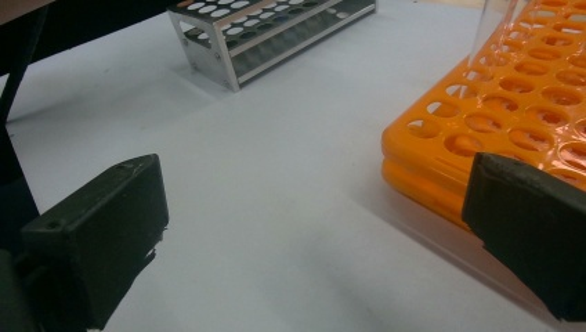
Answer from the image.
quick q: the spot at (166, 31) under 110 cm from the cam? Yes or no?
yes

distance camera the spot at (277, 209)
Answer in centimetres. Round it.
about 20 cm

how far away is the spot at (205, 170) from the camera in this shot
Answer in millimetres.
about 240 mm

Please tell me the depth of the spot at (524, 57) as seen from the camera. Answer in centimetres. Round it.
about 20 cm

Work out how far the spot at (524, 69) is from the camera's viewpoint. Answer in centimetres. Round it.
about 19 cm

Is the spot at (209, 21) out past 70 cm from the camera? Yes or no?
no

